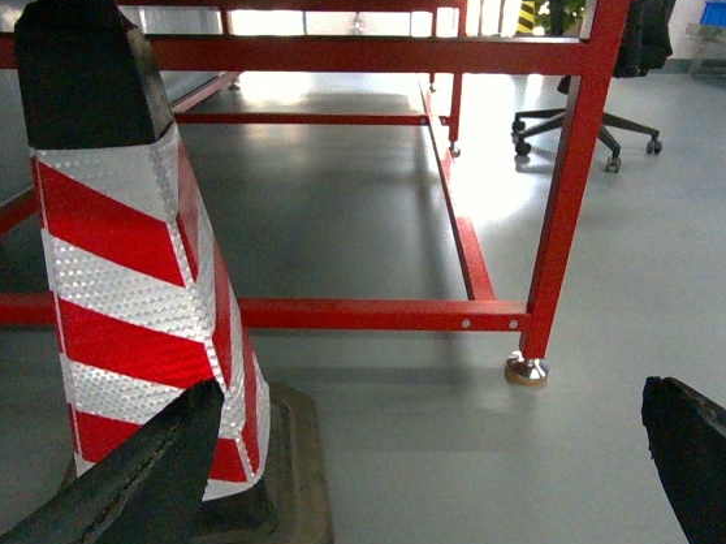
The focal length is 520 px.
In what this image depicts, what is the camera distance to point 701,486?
8.2 centimetres

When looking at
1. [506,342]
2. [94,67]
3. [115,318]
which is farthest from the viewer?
[506,342]

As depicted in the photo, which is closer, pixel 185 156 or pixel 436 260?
pixel 185 156

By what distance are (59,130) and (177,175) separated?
10.1 centimetres

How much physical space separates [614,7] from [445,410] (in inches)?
24.58

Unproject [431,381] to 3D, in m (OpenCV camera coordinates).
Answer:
(0.123, 0.198, 0.926)

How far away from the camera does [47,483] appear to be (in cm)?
75.4

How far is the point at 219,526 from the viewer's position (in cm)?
63.0

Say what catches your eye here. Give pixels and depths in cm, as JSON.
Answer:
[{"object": "cone", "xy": [141, 272], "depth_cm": 49.3}]

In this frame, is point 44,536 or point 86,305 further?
point 86,305

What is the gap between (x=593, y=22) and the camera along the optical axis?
2.002 ft

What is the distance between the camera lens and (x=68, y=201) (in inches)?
18.15

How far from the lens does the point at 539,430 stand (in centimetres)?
82.4

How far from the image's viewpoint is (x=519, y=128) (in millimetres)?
2319

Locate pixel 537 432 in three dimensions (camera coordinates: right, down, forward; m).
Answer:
(0.282, 0.259, 0.821)

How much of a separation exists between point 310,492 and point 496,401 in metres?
0.359

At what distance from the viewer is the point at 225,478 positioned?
23.69 inches

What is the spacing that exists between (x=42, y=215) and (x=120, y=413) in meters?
0.214
